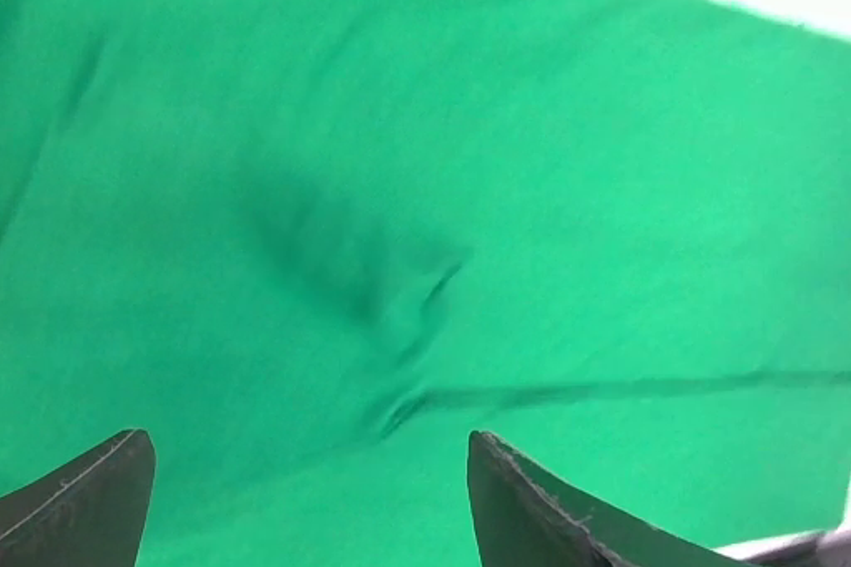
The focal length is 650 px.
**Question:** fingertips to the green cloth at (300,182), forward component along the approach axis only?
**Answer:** About 12.3 cm along the axis.

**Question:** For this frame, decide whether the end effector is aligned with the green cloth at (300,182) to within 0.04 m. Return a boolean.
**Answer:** True

